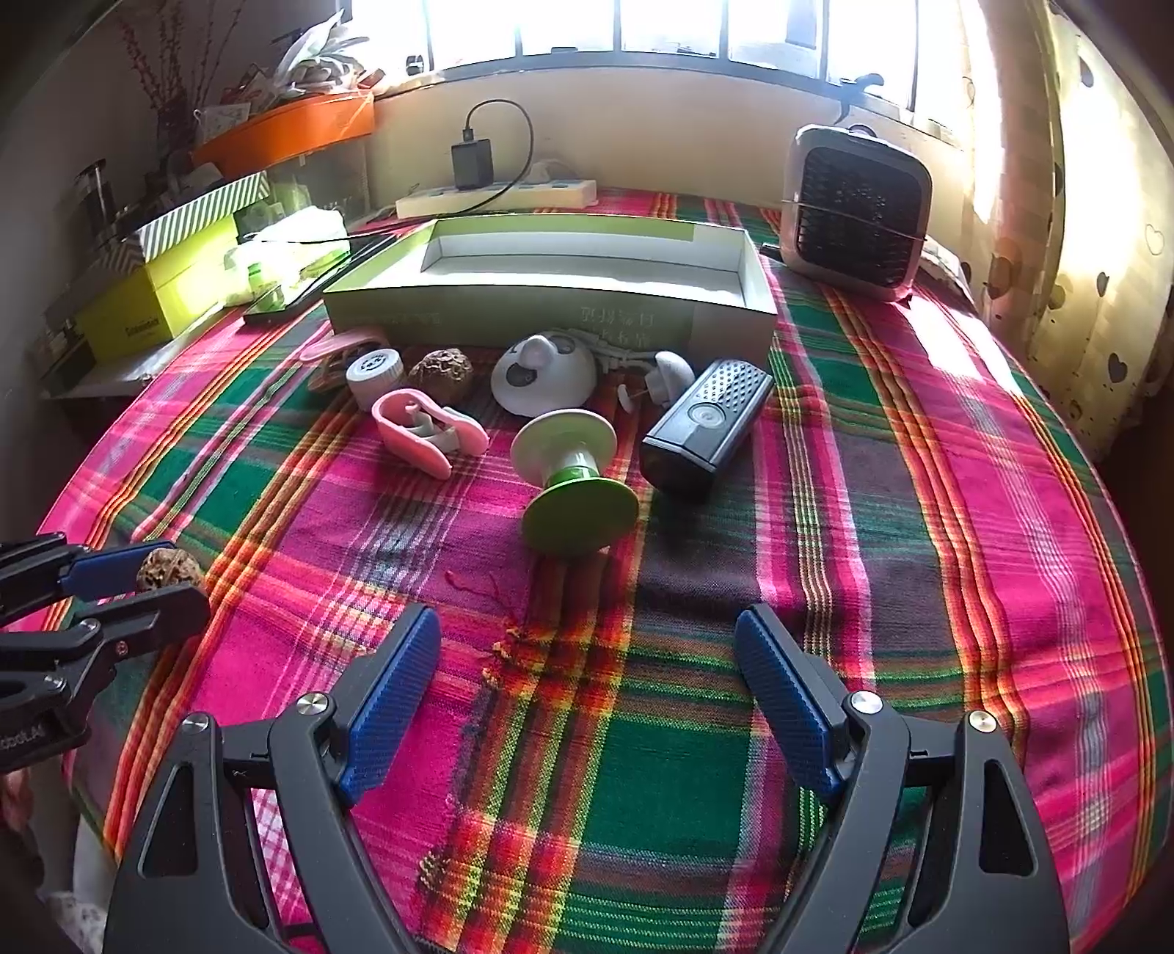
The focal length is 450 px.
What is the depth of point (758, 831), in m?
0.081
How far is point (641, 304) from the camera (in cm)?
18.5
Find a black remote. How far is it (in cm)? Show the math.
Location: (703, 428)
Edges: (673, 405), (737, 447)
Size in the image = √((737 − 673)² + (447 − 405)²) = 77 px
Physical size ≈ 2.6 cm
Distance = focal length × physical size ÷ size in the image = 450 × 2.6 ÷ 77 = 15.2 cm
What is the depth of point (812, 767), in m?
0.062
